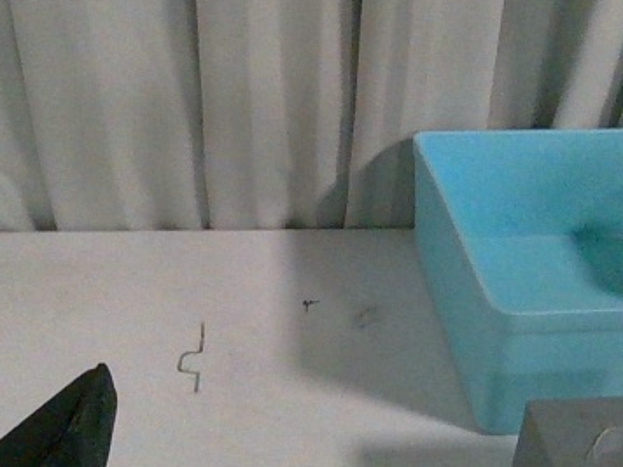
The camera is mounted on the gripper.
> which one is more distant the surface at column 538, row 427 or the surface at column 235, row 7
the surface at column 235, row 7
> quick check: the surface at column 216, row 6 or the surface at column 573, row 221 closer to cam?
the surface at column 216, row 6
> nearer the camera? the surface at column 265, row 214 or the surface at column 41, row 34
the surface at column 41, row 34
> Work out how far the surface at column 235, row 315 is from the camera's viewpoint.
around 53.1 centimetres
